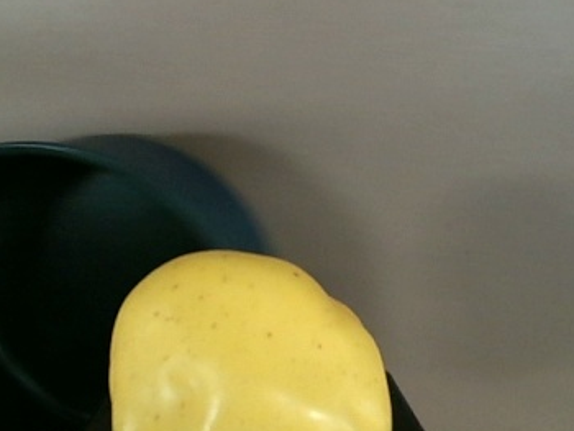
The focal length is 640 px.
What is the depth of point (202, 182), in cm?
26.7
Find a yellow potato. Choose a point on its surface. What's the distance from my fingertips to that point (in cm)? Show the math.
Where the fingertips would meet: pixel (257, 397), depth ≈ 16.4 cm
Yellow potato: pixel (250, 394), depth ≈ 12.6 cm
Forward = object depth - fingertip depth = 12.6 - 16.4 = -3.8 cm
Right of the fingertips ≈ 0.1 cm
Down from the fingertips ≈ -1.5 cm
Total distance = sqrt(forward^2 + right^2 + down^2) = sqrt((-3.8)^2 + 0.1^2 + (-1.5)^2) = 4.1 cm
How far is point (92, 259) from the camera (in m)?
0.303
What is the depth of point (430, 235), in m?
0.290
